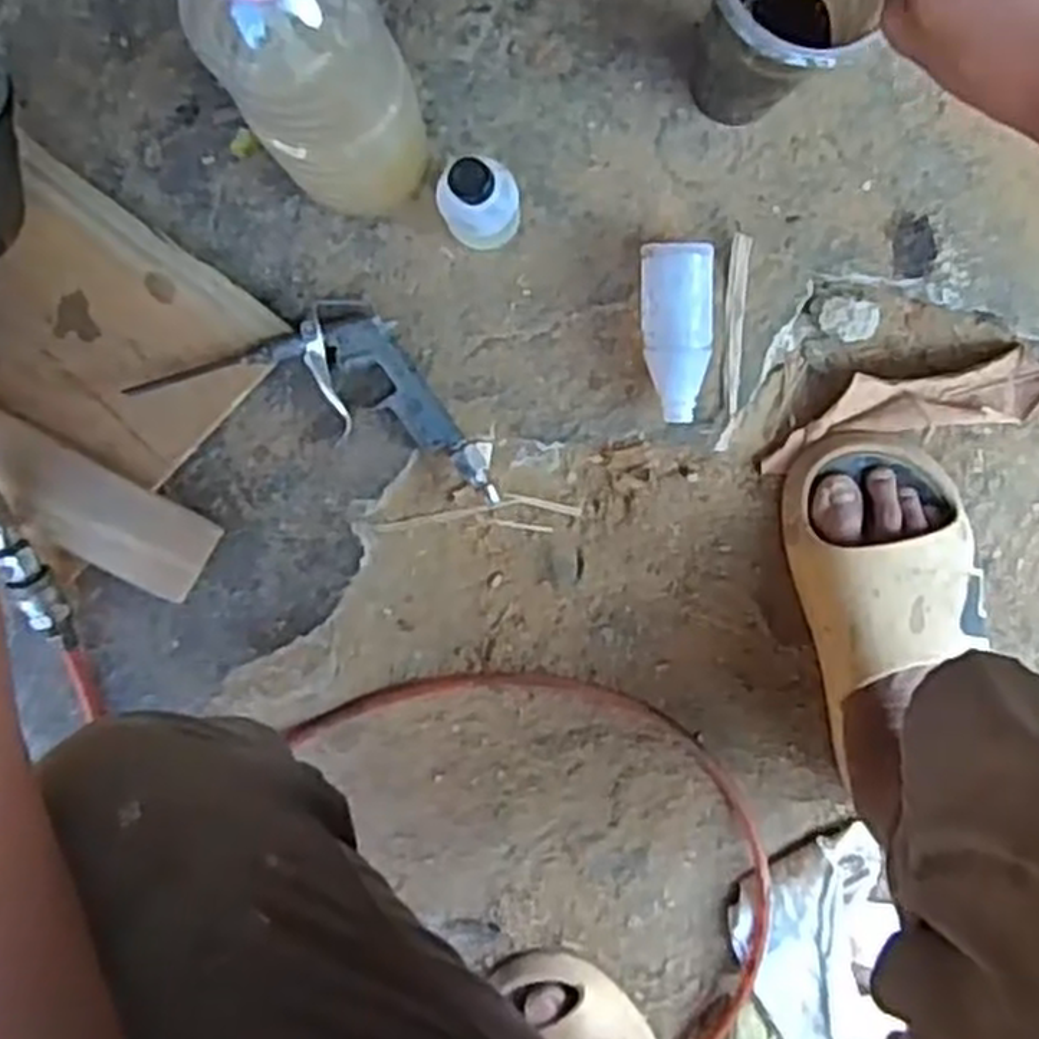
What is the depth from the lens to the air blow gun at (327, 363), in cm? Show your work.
Opposite edges: (125, 389), (499, 501)
Physical span across the view ≈ 22.0 cm
Apparent span = sqrt((499 - 125)^2 + (501 - 389)^2) = 390 px
Focal length ≈ 1050 px
Depth = focal length * physical span / apparent span = 1050 * 22.0 / 390 = 59.2 cm
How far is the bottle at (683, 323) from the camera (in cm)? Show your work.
Opposite edges: (679, 242), (679, 426)
Physical span across the view ≈ 10.5 cm
Apparent span = 426 - 242 = 184 px
Depth = focal length * physical span / apparent span = 1050 * 10.5 / 184 = 59.9 cm
